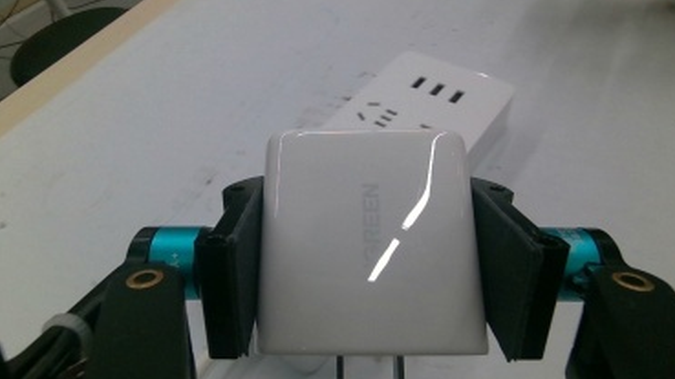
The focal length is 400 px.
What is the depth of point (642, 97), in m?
0.28
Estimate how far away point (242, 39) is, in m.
0.39
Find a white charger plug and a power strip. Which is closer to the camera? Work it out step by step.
White charger plug: pixel (368, 246), depth: about 7.5 cm
Power strip: pixel (428, 97), depth: about 25.7 cm
Compare the depths: 7.5 < 25.7
Answer: white charger plug
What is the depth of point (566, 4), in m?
0.35
